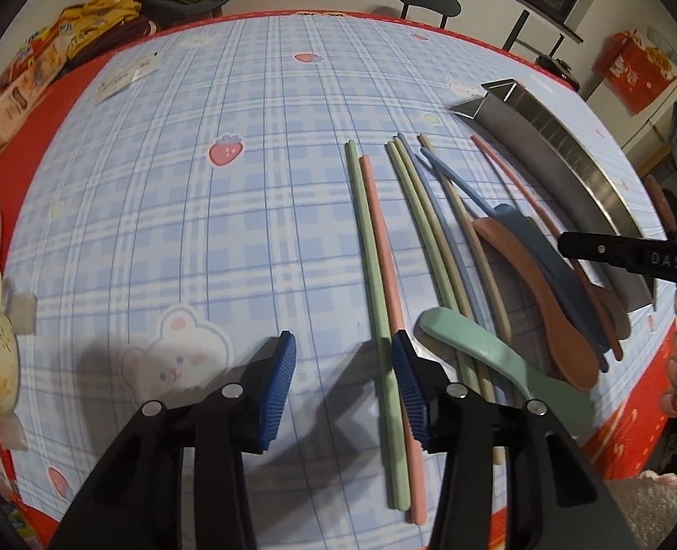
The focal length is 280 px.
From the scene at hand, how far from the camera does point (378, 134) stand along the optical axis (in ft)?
0.616

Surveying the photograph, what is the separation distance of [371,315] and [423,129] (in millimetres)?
161

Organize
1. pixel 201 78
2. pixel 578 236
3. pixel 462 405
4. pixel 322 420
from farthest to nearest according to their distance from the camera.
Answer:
pixel 201 78
pixel 578 236
pixel 322 420
pixel 462 405

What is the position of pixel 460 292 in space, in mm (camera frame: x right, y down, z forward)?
(69, 10, 147)

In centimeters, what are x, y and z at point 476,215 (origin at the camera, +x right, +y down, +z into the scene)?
(9.6, -4.1, 17.3)

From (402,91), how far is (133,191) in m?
0.245

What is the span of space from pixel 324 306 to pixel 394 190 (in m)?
0.088

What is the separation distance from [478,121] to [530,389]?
241mm

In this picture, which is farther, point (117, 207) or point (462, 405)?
point (117, 207)

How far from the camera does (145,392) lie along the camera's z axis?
0.355 feet

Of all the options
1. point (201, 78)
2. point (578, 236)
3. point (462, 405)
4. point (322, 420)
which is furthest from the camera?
point (201, 78)

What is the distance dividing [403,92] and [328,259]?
191 mm

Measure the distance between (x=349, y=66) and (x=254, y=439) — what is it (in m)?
0.306

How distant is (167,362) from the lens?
11.6 centimetres

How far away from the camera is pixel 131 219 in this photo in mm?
139

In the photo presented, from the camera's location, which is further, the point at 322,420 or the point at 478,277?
the point at 478,277

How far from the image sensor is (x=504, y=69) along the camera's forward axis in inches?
12.47

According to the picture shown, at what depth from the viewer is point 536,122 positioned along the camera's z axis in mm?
222

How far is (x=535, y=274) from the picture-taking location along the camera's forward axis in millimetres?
141

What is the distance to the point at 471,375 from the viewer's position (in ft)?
0.433

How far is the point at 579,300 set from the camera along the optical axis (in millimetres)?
142

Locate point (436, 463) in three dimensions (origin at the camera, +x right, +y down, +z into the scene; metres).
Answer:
(0.051, 0.100, 0.114)

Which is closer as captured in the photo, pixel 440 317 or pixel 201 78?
pixel 440 317
